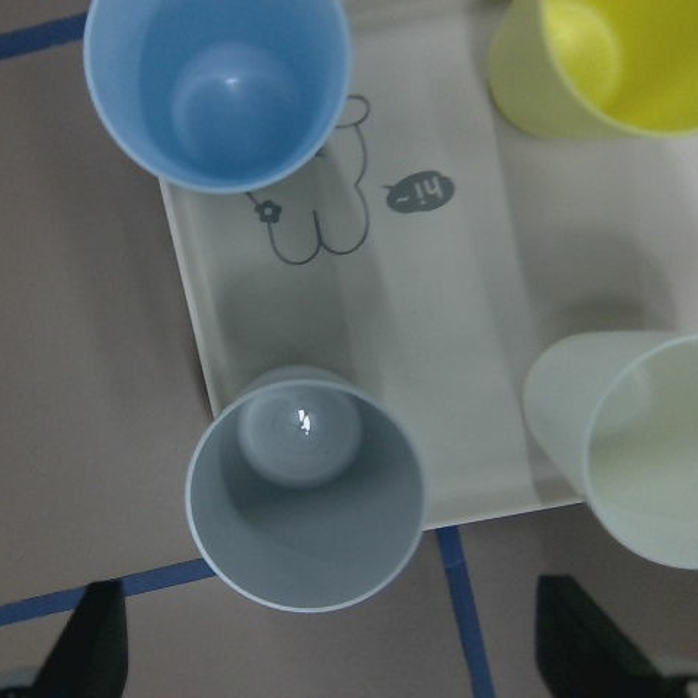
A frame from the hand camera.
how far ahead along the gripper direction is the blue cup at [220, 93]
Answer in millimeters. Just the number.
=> 125
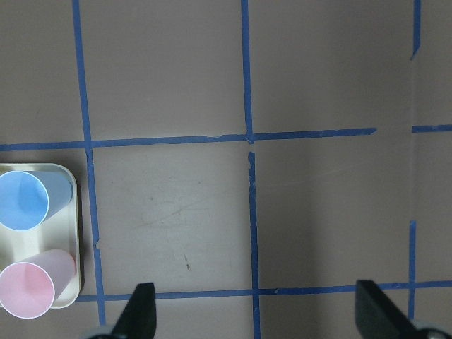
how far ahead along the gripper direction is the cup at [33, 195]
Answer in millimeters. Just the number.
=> 313
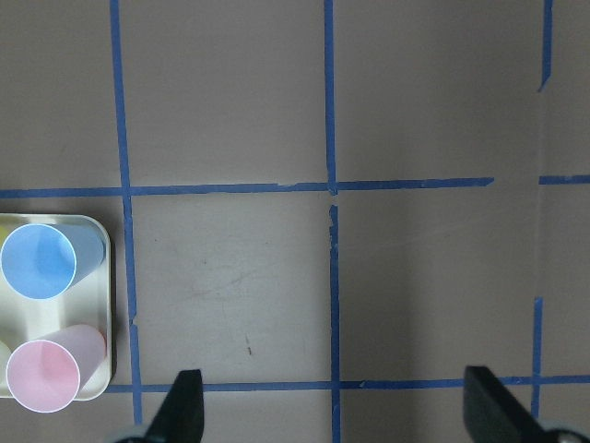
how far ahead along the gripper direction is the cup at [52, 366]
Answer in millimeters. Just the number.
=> 304
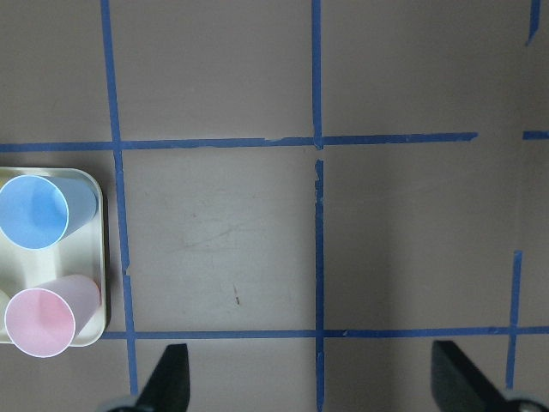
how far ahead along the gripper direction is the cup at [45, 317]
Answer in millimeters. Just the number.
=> 292
